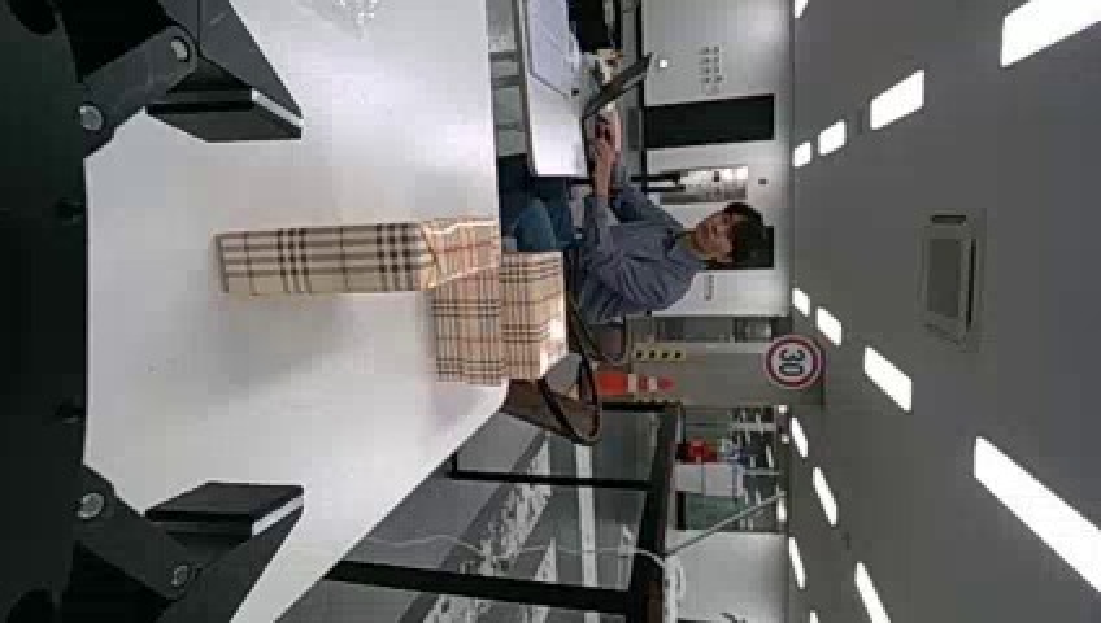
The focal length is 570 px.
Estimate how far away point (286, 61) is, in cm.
31.6
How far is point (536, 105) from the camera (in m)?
1.196
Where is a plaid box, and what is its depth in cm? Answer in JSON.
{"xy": [395, 255], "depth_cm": 24.4}
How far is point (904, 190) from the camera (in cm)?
462.1
